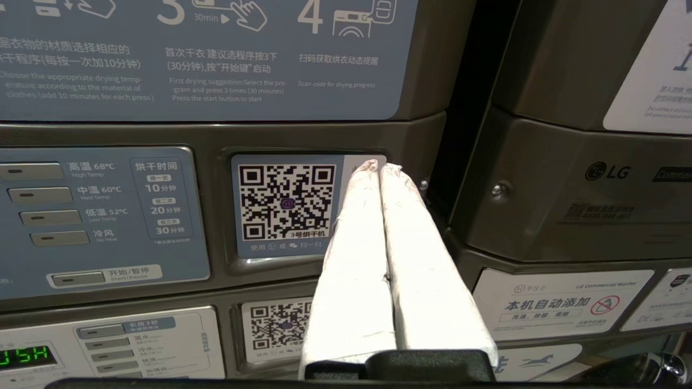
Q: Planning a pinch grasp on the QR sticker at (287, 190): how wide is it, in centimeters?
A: 6.3
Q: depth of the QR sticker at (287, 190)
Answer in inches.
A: 9.3
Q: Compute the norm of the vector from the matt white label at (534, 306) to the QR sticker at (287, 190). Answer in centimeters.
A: 29.9
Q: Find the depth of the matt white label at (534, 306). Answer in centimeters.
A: 37.1
